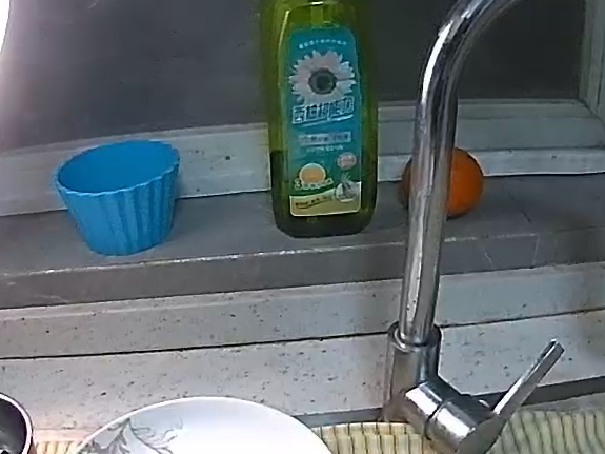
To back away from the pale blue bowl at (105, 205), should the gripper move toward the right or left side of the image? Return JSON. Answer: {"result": "right"}
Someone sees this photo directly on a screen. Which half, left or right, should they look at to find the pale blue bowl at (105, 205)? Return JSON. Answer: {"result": "left"}
